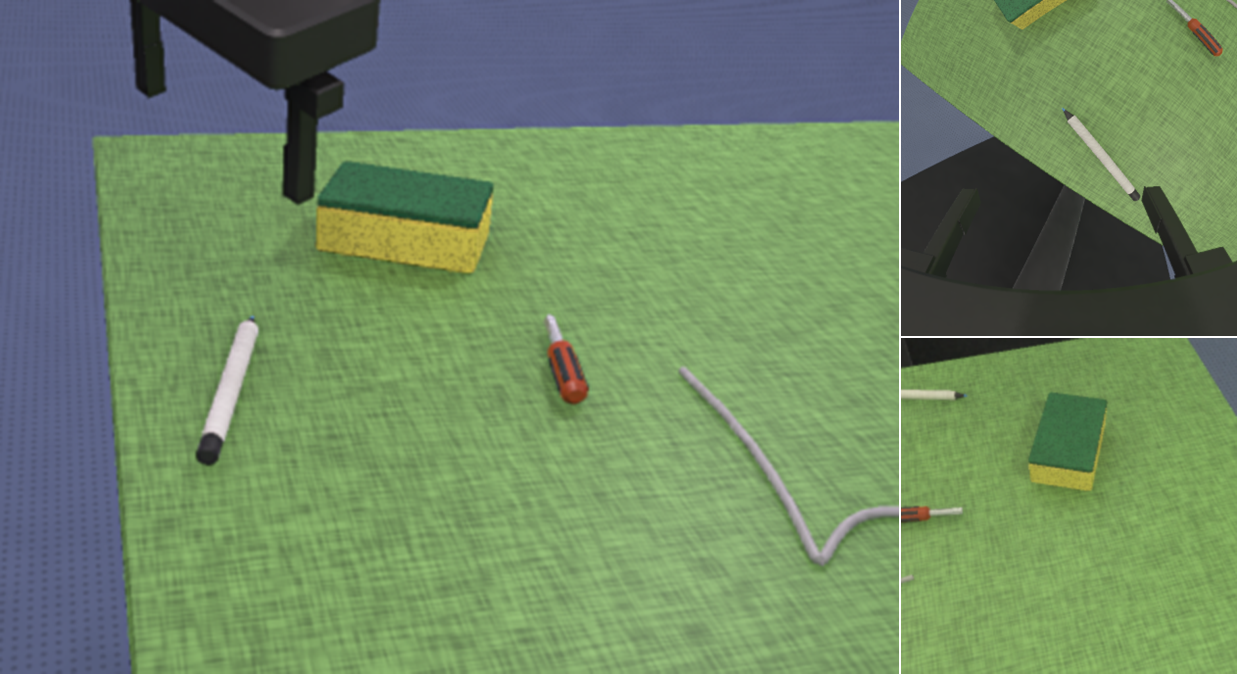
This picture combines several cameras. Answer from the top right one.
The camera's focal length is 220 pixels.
finger alignment to the screwdriver = Right: 0.131 m, then up: 0.107 m
fingertip-to-pen distance = 0.109 m
the screwdriver camera distance = 0.160 m
